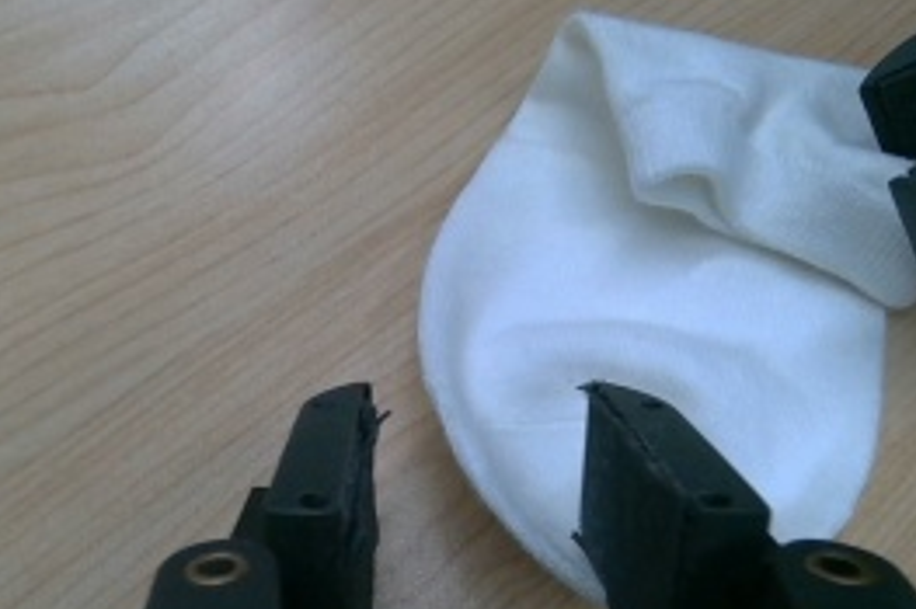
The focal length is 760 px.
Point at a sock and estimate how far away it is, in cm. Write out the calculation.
Location: (673, 255)
Edge pixels: (437, 248), (878, 379)
Apparent size = sqrt((878 - 437)^2 + (379 - 248)^2) = 460 px
Physical size ≈ 8.0 cm
Distance = focal length * physical size / apparent size = 760 * 8.0 / 460 = 13.2 cm
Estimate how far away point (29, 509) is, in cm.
11.6
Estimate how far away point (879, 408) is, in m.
0.13
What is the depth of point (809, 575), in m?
0.07
